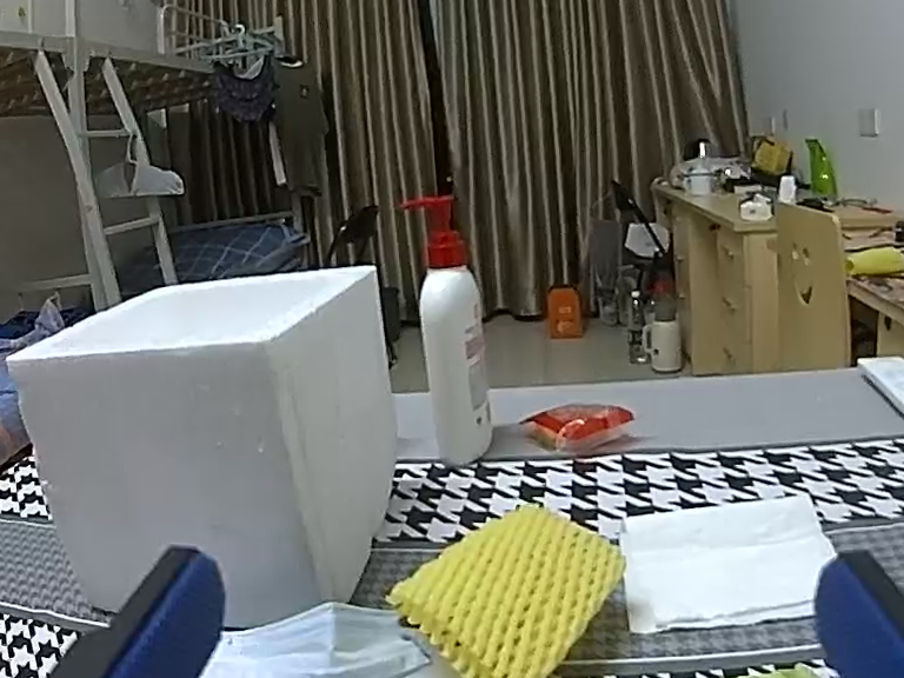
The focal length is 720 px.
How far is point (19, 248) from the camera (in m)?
2.658
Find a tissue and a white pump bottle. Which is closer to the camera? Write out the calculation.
Tissue: pixel (724, 559), depth ~ 37.6 cm
White pump bottle: pixel (456, 359), depth ~ 51.8 cm
Depths: 37.6 < 51.8
Closer to the camera: tissue
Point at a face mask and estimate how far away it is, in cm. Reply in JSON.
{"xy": [312, 659], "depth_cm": 27.6}
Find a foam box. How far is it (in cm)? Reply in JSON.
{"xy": [218, 441], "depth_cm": 31.3}
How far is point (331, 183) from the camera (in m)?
3.944
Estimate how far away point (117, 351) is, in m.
0.307
